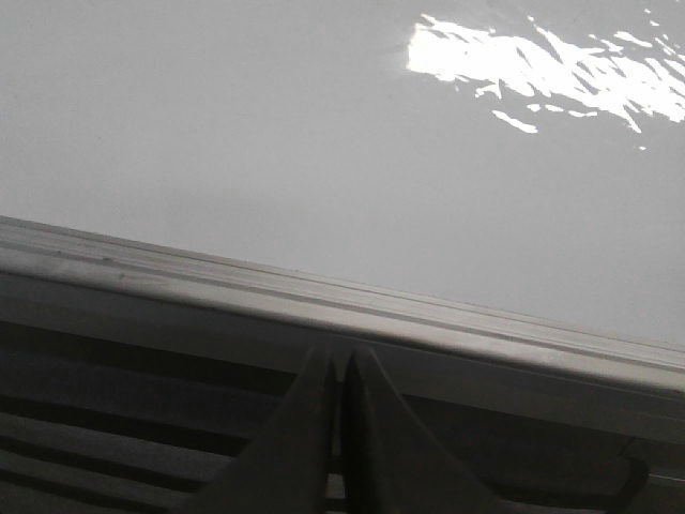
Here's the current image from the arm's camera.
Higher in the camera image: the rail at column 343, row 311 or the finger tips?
the rail at column 343, row 311
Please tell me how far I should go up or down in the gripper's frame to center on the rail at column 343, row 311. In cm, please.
2.3 centimetres down
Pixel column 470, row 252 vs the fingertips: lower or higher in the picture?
higher
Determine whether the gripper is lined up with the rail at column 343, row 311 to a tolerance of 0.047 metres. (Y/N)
Y
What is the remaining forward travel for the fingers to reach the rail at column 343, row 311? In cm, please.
7.5 centimetres
